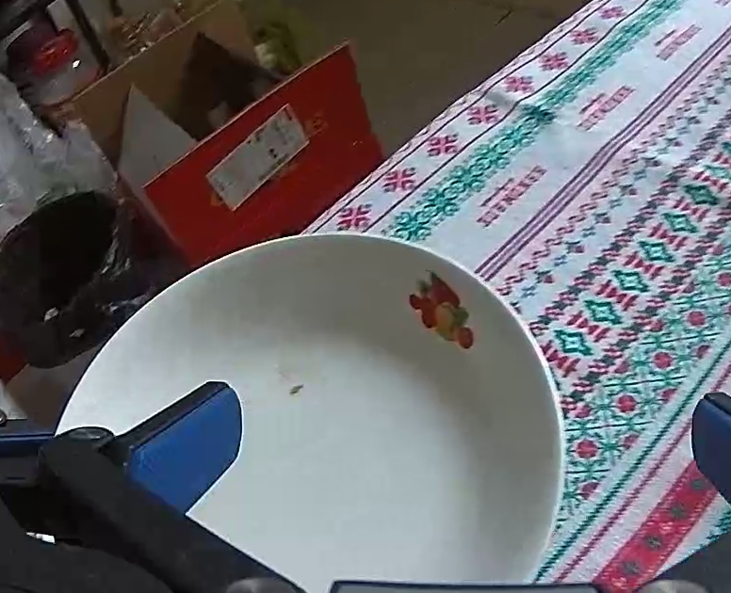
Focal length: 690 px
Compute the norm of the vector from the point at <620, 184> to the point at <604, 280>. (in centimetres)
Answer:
5.3
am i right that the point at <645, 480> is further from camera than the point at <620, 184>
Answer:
No
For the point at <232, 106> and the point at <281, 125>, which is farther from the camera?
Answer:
point at <232, 106>
